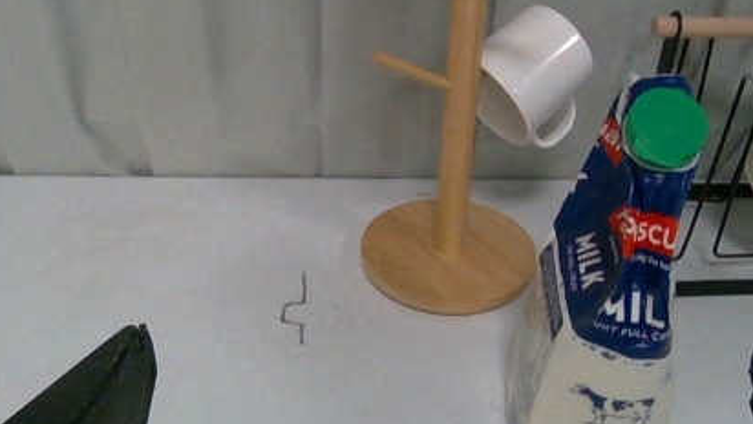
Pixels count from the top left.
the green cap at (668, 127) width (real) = 1.2 inches.
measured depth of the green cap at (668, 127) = 10.9 inches.
